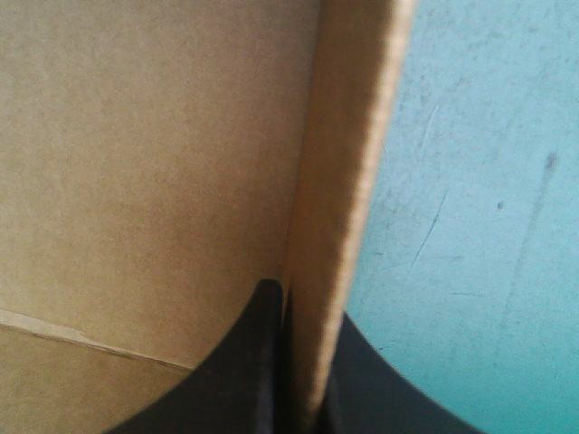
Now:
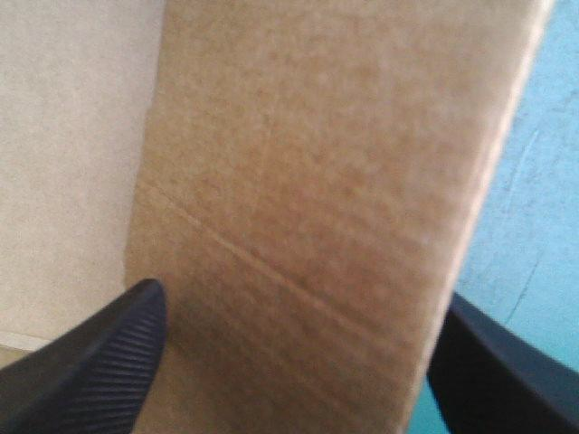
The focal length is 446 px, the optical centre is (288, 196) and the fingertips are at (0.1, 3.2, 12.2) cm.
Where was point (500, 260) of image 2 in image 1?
[418, 195]
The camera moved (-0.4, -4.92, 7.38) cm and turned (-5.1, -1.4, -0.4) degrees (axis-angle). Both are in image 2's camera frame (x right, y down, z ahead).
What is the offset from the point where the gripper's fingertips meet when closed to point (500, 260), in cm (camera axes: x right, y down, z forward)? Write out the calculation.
In image 1: (418, 195)
Lens distortion: small
Without the rotation = (418, 195) rotated by (5.1, 1.4, 0.4) degrees = (431, 156)
Shift in y = 156 - 260 = -104 px
Pixels from centre = 156 - 196 = -40 px
Depth = (focal length · move down - pixels from centre · move ahead) / shift = (446 · (-4.92) - (-40) · 7.38) / (-104) = (-2194.32 - (-295.2)) / (-104) = -1899.12 / (-104) = 18.3 cm
Right of the camera = (x - centre x) · depth / focal length = (500 - 288) · 18.3 / 446 = 8.7 cm
Down from the camera = (y - centre y) · depth / focal length = (260 - 196) · 18.3 / 446 = 2.6 cm
Offset = (right, down, depth) - fingertips = (8.7, 2.6, 18.3) - (0.1, 3.2, 12.2) = (8.6, -0.6, 6.1) cm
Between the fingers? no
